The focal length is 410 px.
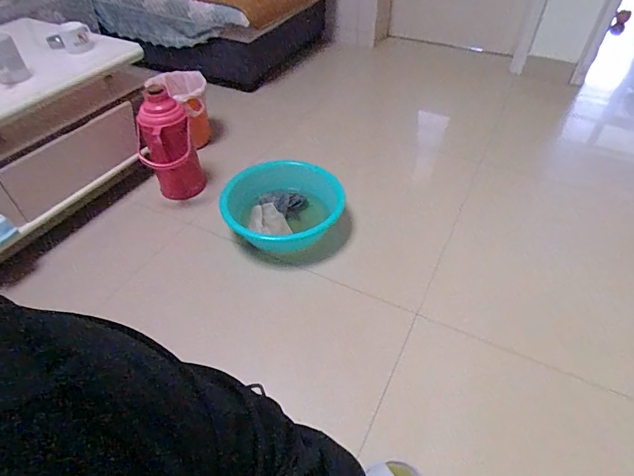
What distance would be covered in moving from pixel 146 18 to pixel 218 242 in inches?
52.82

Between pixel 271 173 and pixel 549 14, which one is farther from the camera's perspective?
pixel 549 14

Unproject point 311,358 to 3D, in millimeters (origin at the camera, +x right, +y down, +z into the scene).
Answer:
(-14, 328, 1119)

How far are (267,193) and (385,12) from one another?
1508mm

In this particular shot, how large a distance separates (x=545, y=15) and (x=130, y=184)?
6.567 feet

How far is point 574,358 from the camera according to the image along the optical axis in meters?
1.087

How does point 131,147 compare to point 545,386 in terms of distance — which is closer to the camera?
point 545,386

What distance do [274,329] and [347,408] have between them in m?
0.328

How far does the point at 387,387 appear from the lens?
40.44 inches

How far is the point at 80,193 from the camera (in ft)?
4.491

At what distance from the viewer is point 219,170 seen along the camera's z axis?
179.2 cm

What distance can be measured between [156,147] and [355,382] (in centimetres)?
94.6

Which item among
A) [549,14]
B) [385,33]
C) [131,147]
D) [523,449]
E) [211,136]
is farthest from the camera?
[385,33]

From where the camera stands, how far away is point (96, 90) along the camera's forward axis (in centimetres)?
126.2

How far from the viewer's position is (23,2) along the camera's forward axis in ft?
5.406

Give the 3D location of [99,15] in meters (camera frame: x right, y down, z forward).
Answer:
(-1.121, -1.150, 2.130)

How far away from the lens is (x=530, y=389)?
103.6cm

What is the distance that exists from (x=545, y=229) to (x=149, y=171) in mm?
2101

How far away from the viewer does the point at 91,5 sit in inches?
82.63

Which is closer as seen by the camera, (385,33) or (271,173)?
(271,173)

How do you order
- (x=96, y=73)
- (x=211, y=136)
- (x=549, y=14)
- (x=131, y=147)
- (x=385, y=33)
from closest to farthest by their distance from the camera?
(x=96, y=73) → (x=131, y=147) → (x=211, y=136) → (x=549, y=14) → (x=385, y=33)

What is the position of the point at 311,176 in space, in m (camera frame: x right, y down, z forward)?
(-0.018, -0.207, 1.392)

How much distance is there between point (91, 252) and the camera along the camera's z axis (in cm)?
139.1
